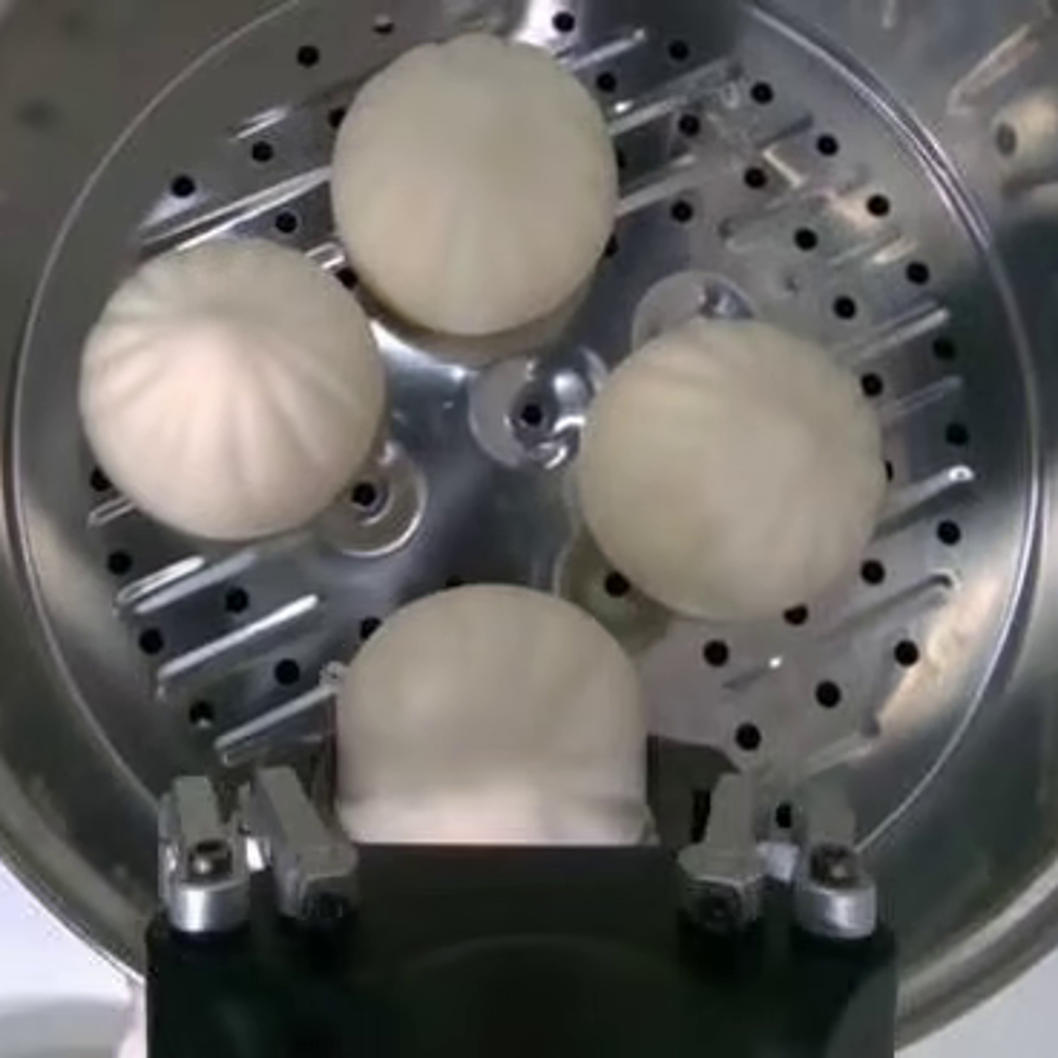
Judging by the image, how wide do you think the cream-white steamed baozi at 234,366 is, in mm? approx. 72 mm
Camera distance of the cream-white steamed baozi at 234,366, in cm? approx. 21.5 cm
